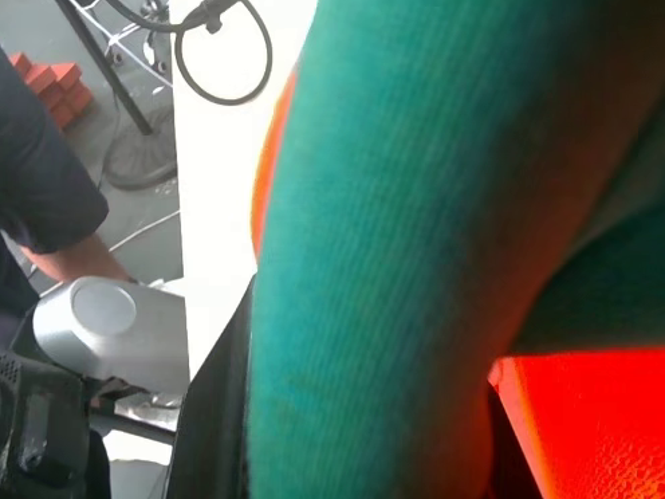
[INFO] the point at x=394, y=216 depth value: 50 mm.
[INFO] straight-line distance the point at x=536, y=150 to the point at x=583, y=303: 24 mm.
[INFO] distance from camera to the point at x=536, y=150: 50 mm.
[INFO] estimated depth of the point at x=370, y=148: 50 mm.
